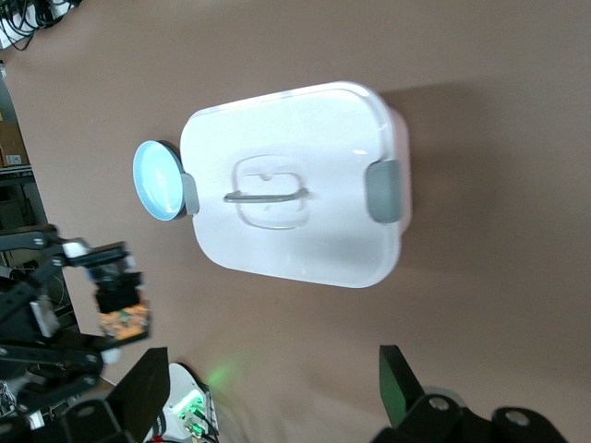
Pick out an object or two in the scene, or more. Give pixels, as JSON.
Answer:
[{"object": "switch", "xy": [125, 318]}]

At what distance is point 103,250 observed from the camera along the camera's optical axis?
1.066 ft

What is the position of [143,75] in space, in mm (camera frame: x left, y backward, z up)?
(342, -786, 328)

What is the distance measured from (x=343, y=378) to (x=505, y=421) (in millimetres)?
641

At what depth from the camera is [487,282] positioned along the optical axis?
1.610 ft

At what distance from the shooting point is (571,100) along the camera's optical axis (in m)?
0.391

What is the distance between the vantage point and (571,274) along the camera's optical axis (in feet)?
1.419

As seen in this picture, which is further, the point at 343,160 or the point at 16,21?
the point at 16,21

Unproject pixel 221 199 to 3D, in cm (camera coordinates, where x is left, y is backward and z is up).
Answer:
(11.3, -52.8, 3.4)

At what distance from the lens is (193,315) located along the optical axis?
921mm

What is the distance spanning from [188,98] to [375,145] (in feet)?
1.629

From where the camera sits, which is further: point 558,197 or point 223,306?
point 223,306

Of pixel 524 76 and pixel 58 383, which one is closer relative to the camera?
pixel 58 383

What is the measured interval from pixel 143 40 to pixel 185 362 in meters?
0.825

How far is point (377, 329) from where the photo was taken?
612mm

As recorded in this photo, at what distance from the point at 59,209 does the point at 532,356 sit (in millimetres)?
1388

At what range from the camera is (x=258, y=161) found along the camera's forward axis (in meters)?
0.469

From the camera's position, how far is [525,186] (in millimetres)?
436
